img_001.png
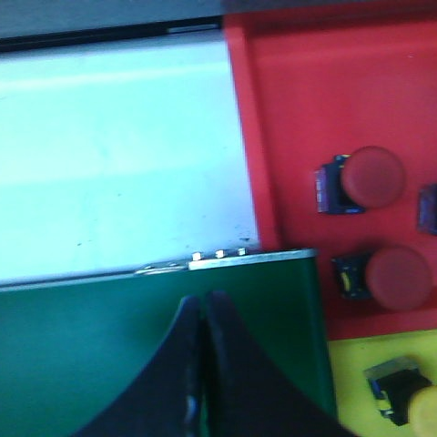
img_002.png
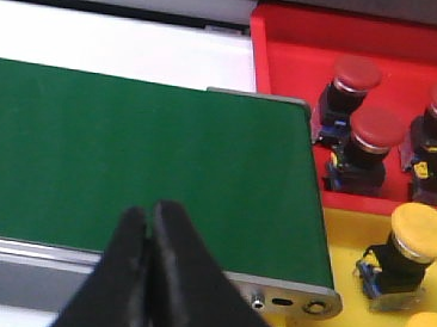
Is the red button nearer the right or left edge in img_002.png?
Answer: right
